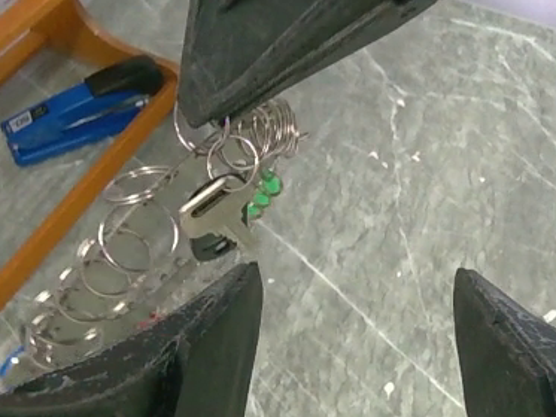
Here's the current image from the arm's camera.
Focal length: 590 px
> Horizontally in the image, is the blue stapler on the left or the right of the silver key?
Left.
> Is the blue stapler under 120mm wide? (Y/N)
Y.
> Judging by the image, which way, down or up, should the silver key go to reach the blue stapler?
Up.
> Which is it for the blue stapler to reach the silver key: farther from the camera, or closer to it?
Closer.
